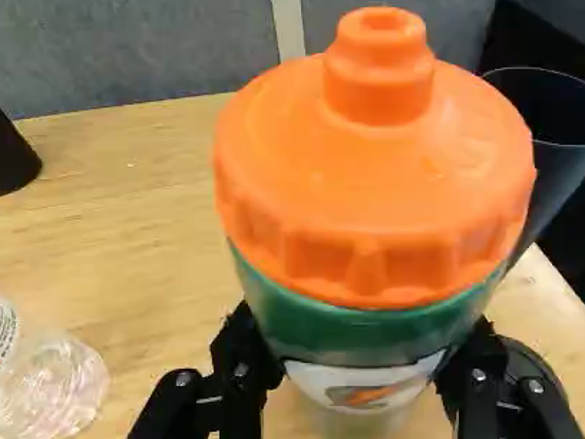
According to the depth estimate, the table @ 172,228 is 36.7 centimetres from the camera.
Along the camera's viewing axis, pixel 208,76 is 55.5 centimetres out.
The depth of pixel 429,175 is 5.5 centimetres.
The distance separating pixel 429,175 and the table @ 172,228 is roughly 34.1 centimetres.
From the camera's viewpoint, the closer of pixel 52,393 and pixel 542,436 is pixel 542,436.
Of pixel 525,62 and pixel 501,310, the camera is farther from pixel 525,62.
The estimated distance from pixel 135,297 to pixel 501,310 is 31.1 centimetres.
